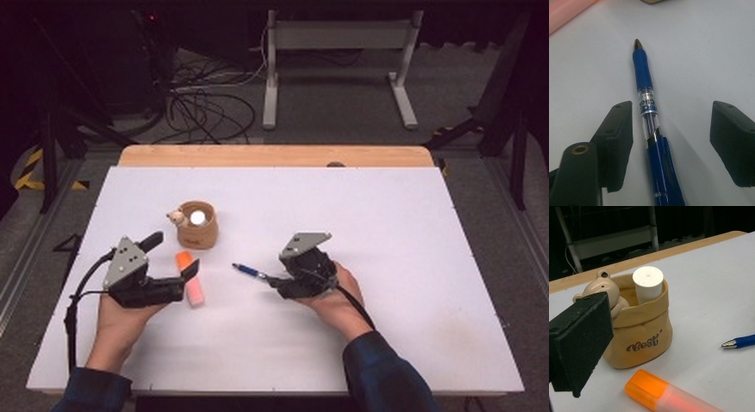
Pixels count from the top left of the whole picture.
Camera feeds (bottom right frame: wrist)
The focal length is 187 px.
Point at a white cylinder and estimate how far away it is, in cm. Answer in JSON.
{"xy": [648, 283], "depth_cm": 15.7}
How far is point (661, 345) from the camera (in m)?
0.203
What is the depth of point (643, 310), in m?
0.166
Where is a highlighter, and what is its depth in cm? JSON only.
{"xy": [669, 395], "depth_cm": 16.2}
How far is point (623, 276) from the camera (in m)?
0.208
